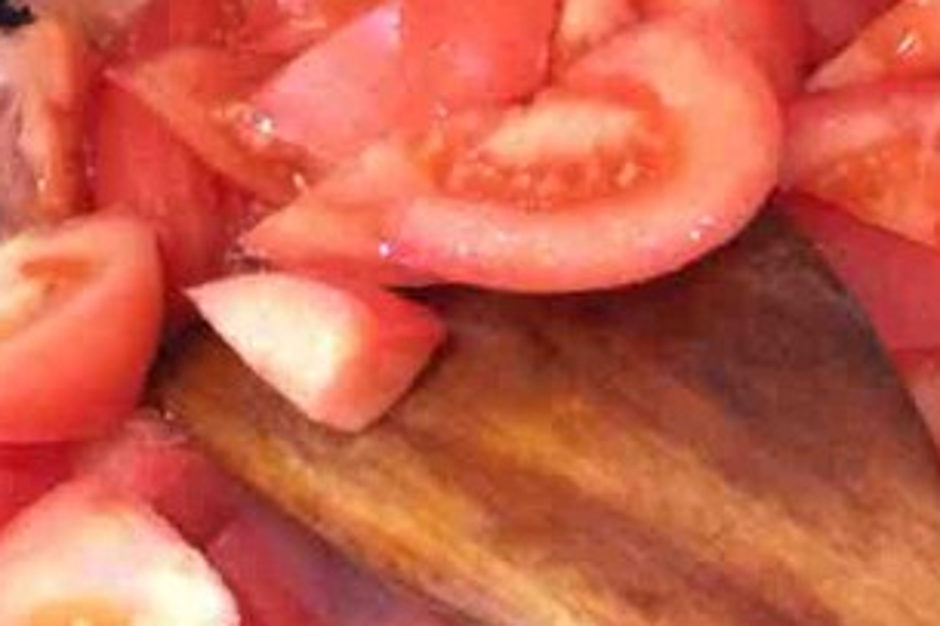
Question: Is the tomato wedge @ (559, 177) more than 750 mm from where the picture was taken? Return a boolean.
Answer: false

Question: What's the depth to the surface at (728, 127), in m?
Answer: The camera is 0.399 m from the surface at (728, 127).

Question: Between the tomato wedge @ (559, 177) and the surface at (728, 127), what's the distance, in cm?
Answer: 2.0 cm or so.

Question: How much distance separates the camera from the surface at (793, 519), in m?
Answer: Around 0.389 m.

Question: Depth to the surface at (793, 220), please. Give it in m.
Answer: It's roughly 0.418 m from the lens.

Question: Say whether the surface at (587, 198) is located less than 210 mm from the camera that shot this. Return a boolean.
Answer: false

